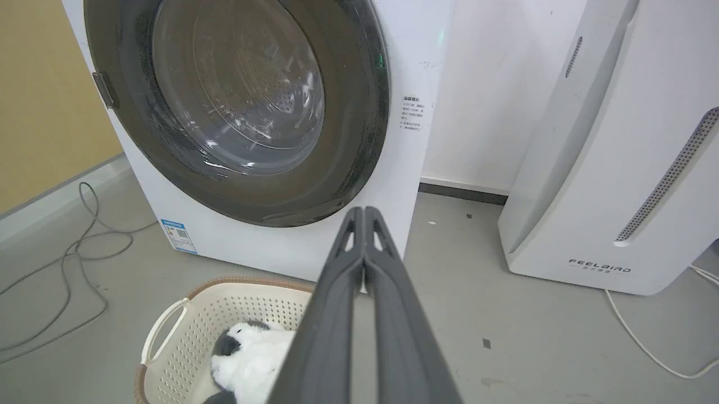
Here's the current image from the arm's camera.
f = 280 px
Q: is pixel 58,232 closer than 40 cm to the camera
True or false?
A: false
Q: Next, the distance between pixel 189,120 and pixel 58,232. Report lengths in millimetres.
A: 748
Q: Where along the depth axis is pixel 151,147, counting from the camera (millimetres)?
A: 497
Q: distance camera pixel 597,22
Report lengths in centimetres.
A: 47.8
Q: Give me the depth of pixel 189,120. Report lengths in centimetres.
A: 50.4
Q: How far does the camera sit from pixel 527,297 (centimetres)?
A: 69.9
